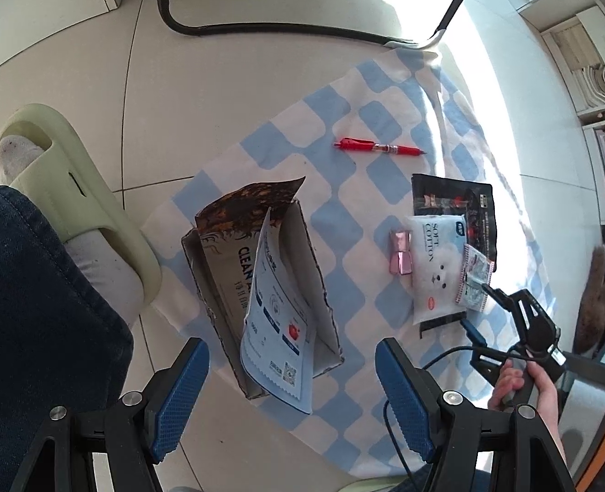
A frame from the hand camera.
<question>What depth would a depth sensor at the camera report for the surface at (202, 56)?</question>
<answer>~265 mm</answer>
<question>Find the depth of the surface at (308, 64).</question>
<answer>~275 mm</answer>
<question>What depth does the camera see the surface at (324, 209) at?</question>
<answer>~274 mm</answer>
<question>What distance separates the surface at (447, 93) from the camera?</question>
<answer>~289 mm</answer>
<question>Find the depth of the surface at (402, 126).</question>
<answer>~283 mm</answer>
